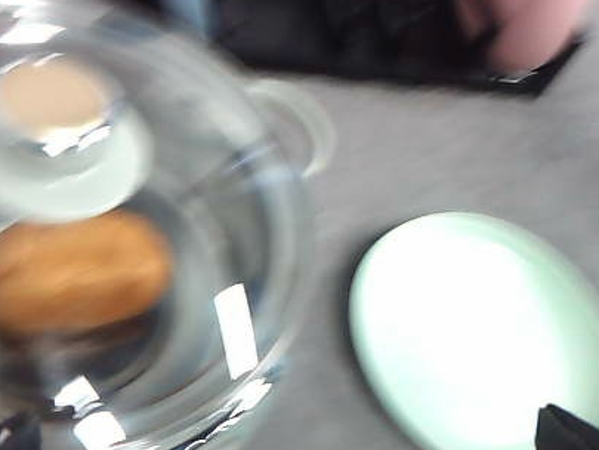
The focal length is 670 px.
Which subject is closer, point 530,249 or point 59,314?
point 59,314

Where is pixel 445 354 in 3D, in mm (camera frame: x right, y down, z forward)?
(104, 92, 475)

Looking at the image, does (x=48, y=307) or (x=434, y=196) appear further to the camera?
(x=434, y=196)

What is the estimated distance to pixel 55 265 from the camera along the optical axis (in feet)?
1.039

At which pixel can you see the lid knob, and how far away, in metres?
(53,132), 0.244 metres

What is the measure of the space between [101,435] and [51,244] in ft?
0.346

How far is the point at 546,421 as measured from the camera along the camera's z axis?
113 millimetres

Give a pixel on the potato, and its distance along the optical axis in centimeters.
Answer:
(71,271), 31.8 centimeters

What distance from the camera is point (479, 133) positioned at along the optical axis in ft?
2.052

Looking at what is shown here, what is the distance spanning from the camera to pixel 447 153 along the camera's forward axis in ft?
1.961

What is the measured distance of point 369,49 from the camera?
62.2 centimetres

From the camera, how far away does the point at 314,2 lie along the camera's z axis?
0.646 metres

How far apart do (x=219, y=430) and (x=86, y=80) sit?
0.150 meters

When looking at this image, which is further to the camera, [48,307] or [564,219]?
[564,219]

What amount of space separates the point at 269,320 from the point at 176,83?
0.151 meters

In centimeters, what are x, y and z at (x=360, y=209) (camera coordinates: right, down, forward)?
(4.8, -1.2, 53.3)

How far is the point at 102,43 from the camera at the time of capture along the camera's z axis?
357mm

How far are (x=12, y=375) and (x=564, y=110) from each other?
0.567 metres

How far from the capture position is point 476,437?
442 mm
